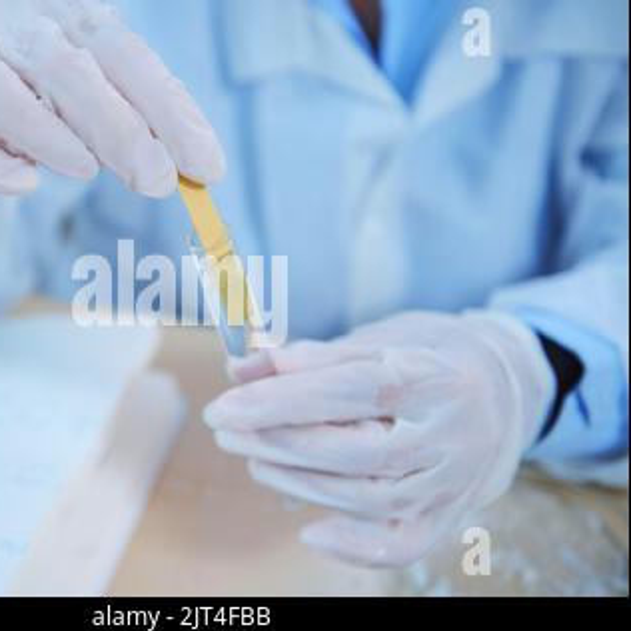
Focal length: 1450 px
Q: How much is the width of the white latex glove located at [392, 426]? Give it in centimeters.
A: I'd put it at 10.5 cm.
